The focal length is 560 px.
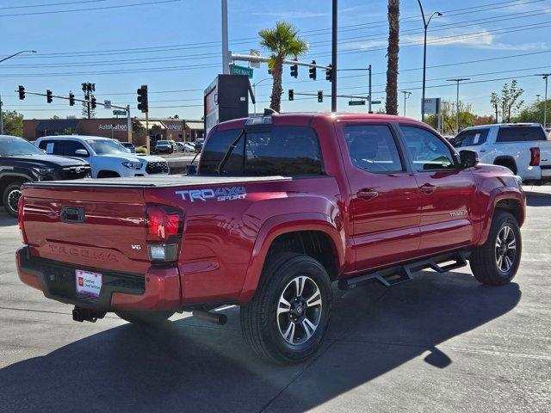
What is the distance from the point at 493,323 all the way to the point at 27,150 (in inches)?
476

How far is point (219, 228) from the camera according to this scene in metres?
3.70

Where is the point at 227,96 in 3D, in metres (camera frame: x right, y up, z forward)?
(-1.20, 2.76, 13.98)

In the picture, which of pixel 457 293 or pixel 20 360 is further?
pixel 457 293

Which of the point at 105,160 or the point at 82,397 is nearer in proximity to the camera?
the point at 82,397

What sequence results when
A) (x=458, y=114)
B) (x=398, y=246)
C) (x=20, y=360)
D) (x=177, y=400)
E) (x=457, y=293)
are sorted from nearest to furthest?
(x=177, y=400)
(x=20, y=360)
(x=398, y=246)
(x=457, y=293)
(x=458, y=114)

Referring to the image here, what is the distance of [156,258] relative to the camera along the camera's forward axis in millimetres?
3547

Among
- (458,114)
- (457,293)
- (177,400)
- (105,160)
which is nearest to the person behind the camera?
(177,400)

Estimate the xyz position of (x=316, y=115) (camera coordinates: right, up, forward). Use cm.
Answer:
(36, 80, 493)

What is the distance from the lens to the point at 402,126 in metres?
5.55

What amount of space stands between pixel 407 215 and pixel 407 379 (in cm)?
175

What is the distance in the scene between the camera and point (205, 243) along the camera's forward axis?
12.0 ft

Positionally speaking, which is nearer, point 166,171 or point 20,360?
point 20,360

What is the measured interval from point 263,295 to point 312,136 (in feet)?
5.21

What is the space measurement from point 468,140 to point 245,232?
14.6 metres

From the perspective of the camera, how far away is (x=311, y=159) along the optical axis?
4863 mm

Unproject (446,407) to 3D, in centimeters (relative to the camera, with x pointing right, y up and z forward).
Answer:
(109, -128, 353)

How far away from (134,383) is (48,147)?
46.1 feet

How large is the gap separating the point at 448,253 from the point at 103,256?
146 inches

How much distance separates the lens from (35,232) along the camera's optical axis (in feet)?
14.1

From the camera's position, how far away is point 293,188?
4.26 metres

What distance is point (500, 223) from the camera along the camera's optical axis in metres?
6.53

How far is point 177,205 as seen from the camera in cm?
353
